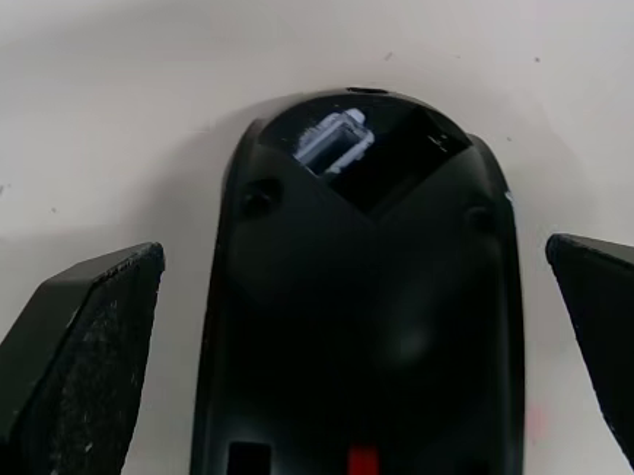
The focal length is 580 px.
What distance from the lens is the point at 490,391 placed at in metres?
0.103

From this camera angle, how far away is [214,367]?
0.088 metres

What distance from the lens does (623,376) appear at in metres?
0.081

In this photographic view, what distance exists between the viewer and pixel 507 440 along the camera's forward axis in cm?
10.6

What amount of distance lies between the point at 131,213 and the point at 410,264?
0.075 metres

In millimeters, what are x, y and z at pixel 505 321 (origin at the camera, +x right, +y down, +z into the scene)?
(31, 14, 97)

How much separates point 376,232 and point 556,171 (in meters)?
0.072

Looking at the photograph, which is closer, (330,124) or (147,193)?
(330,124)

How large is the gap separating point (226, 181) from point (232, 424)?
0.143 feet

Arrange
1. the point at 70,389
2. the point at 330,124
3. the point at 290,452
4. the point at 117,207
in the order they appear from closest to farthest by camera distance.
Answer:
the point at 70,389 → the point at 290,452 → the point at 330,124 → the point at 117,207

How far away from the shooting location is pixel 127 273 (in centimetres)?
8.7

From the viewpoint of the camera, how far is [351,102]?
109mm

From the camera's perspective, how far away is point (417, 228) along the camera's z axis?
0.331ft

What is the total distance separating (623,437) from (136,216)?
11.0 centimetres

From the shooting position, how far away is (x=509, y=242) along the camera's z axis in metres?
0.102

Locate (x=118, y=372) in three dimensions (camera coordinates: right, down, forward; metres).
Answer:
(-0.028, 0.019, 0.082)

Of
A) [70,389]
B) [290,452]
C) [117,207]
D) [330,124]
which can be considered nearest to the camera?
[70,389]

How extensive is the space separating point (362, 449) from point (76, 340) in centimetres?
4.4

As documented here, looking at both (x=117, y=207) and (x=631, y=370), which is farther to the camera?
(x=117, y=207)

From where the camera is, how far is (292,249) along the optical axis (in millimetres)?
96

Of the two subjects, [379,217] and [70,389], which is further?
[379,217]

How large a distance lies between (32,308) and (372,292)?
51 millimetres

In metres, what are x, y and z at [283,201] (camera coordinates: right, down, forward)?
(-0.006, -0.006, 0.099)
